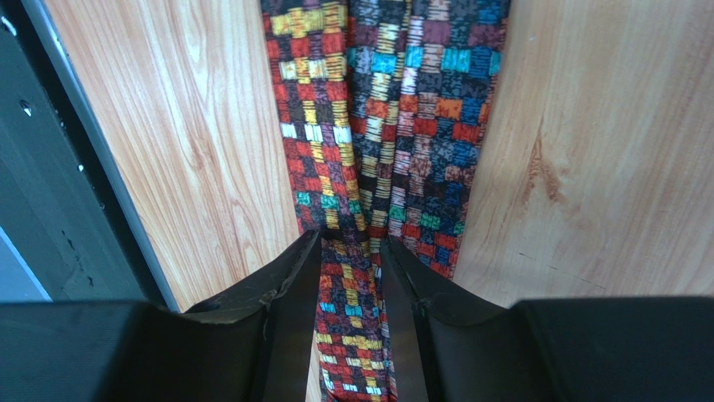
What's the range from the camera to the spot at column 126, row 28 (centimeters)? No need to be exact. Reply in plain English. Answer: The camera sees the spot at column 126, row 28 at a depth of 15 centimeters.
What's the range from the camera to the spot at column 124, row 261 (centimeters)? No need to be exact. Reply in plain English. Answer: The camera sees the spot at column 124, row 261 at a depth of 24 centimeters.
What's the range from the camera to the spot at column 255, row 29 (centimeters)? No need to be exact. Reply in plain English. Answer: The camera sees the spot at column 255, row 29 at a depth of 13 centimeters.
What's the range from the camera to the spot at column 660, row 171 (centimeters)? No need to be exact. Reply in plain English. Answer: The camera sees the spot at column 660, row 171 at a depth of 10 centimeters.
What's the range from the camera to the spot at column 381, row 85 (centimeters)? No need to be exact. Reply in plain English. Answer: The camera sees the spot at column 381, row 85 at a depth of 12 centimeters.
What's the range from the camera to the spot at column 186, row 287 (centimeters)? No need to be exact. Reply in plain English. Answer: The camera sees the spot at column 186, row 287 at a depth of 23 centimeters.
